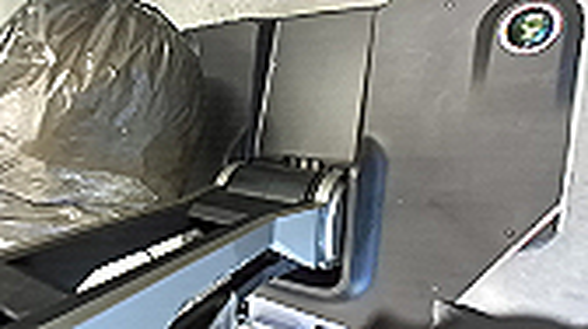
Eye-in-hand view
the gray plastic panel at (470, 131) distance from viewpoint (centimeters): 37.2
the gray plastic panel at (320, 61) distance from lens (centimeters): 50.5
